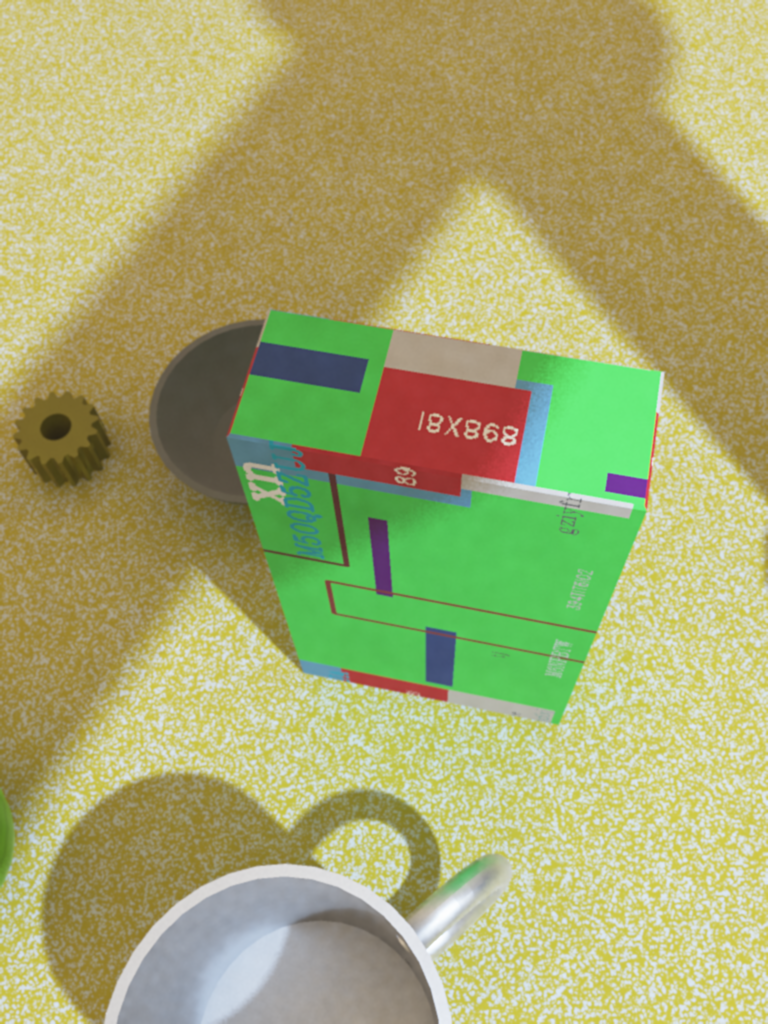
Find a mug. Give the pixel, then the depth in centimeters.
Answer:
[301,951], 36.5 centimeters

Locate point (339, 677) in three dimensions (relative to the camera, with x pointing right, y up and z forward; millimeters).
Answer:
(-17, -63, 408)

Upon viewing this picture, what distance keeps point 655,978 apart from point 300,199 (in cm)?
37.5

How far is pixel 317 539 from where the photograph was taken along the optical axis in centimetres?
29.5

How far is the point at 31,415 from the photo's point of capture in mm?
447

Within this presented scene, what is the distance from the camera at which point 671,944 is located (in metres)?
0.36

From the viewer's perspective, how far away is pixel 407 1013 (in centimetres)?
35.5

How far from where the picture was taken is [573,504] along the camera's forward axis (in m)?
0.24

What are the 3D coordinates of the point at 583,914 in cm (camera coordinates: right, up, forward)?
(6.9, -14.0, 37.1)

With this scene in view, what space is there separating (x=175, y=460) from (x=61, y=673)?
0.312 ft

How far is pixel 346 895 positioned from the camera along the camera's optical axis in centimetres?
28.2

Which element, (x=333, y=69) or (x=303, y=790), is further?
(x=333, y=69)

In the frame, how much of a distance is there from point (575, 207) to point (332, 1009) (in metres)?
0.37

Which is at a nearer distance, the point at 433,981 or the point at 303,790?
the point at 433,981

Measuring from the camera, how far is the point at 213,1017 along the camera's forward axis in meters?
0.36

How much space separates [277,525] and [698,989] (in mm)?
217

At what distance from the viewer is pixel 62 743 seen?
15.93 inches

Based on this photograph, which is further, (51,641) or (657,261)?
(657,261)
